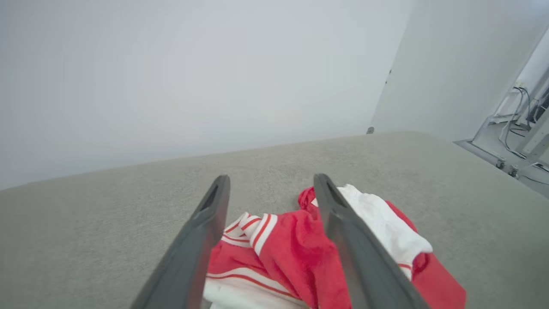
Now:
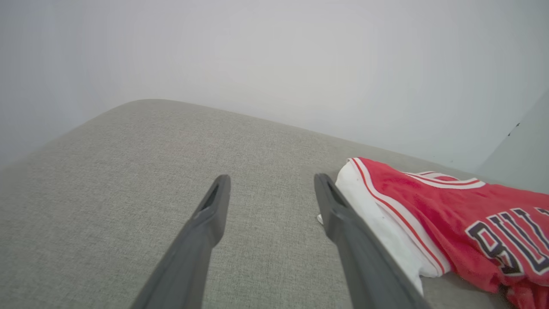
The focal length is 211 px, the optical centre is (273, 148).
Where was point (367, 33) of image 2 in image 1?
[241, 37]
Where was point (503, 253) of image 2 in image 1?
hidden
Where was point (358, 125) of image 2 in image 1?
[270, 128]
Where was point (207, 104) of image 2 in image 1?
[92, 166]
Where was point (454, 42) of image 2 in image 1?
[329, 23]
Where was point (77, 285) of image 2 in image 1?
out of view
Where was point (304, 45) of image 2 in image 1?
[177, 68]
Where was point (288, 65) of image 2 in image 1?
[169, 94]
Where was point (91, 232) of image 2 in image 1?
out of view
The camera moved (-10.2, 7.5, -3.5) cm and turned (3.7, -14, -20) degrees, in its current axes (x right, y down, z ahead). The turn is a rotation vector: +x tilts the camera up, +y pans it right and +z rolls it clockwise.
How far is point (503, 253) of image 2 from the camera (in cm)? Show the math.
Match in image 1: hidden, so can't triangulate
Estimated depth ≈ 17.6 cm
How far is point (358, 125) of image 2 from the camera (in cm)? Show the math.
Match in image 1: (270, 128)
Lens distortion: small
With the camera's turn undone = (270, 128) rotated by (-3.7, 14, 20) degrees = (326, 150)
Shift in x = 326 - 358 = -32 px
Pixels from centre = 326 - 273 = 53 px
Depth = (focal length · move right - pixels from centre · move ahead) / shift = (211 · (-10.2) - 53 · (-3.5)) / (-32) = (-2152.2 - (-185.5)) / (-32) = -1966.7 / (-32) = 61.5 cm
